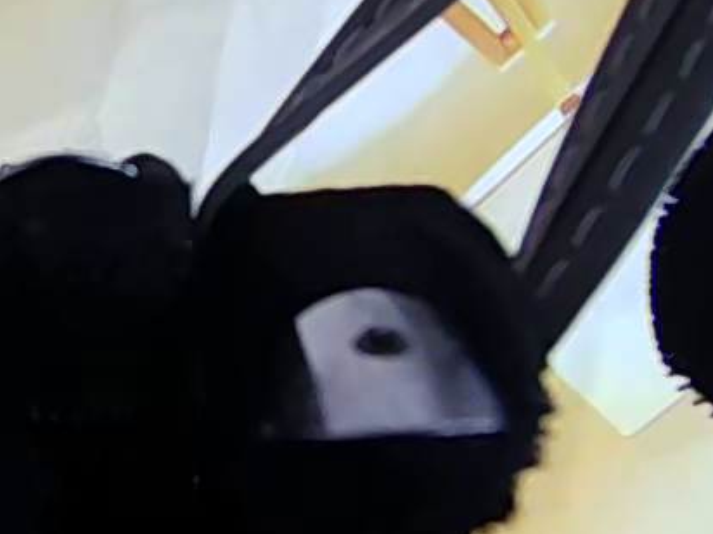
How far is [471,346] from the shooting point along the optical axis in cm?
7.3

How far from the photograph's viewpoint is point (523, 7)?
544 mm

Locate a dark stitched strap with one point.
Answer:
[635, 28]

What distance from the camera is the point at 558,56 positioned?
0.552 m

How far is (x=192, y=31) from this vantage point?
18.83 inches

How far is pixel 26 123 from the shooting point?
44.8 centimetres

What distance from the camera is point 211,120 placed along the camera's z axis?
481 millimetres

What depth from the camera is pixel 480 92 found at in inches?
21.04

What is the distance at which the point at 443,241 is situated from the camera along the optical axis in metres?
0.078
